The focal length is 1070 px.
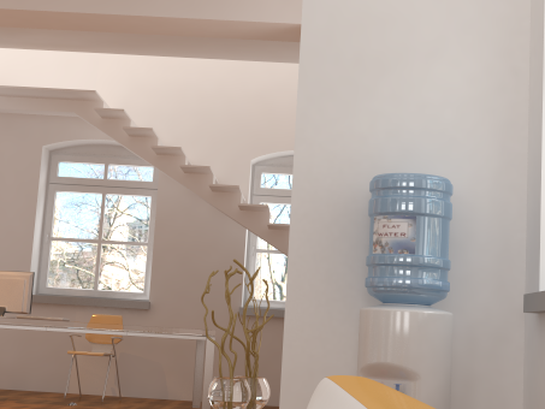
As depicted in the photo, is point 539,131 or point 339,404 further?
point 539,131

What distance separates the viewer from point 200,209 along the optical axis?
11.6 meters

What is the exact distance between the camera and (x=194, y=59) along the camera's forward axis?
11773mm

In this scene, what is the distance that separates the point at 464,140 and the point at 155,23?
11.5 feet

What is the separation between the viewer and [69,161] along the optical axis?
39.4ft

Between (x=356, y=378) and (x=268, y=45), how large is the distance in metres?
7.31

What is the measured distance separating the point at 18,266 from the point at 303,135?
709 centimetres

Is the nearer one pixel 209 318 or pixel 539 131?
pixel 539 131

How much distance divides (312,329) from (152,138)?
246 inches

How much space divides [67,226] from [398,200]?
9592 mm

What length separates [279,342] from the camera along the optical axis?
11384mm

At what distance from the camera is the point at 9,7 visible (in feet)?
25.6

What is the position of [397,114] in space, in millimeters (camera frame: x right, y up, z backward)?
(606, 434, -5145)

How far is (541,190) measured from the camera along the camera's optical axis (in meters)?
4.78

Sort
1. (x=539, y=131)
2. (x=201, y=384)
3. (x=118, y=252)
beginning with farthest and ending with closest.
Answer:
1. (x=118, y=252)
2. (x=201, y=384)
3. (x=539, y=131)

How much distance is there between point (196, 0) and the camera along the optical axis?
7.77m

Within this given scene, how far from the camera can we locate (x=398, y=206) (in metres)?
4.66

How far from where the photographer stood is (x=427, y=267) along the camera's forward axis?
183 inches

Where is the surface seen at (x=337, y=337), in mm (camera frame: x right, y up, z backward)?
(304, -619, -5027)

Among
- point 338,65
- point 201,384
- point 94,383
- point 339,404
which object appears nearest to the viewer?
point 339,404

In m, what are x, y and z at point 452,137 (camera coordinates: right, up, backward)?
(0.87, 0.32, -5.12)

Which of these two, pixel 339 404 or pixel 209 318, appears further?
pixel 209 318

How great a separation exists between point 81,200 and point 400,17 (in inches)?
359
